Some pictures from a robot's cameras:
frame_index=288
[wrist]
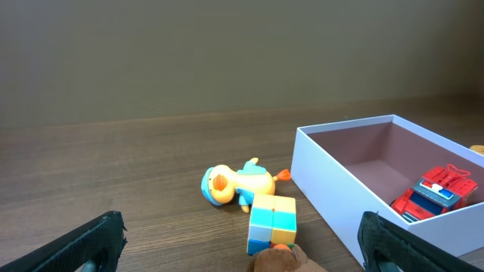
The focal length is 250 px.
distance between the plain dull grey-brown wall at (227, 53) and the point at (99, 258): 54.6 centimetres
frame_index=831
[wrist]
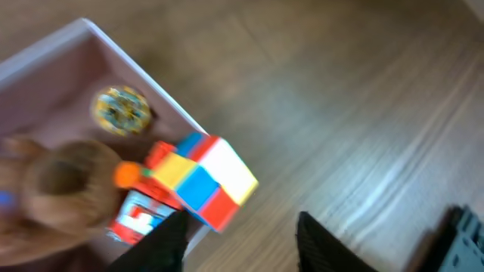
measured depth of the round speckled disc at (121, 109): 24.8 centimetres
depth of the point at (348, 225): 32.6 centimetres
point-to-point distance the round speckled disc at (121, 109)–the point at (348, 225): 31.1 centimetres
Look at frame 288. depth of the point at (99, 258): 8.2 centimetres
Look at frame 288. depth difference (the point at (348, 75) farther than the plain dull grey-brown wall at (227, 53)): 11.1 centimetres
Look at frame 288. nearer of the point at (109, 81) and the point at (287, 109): The point at (109, 81)
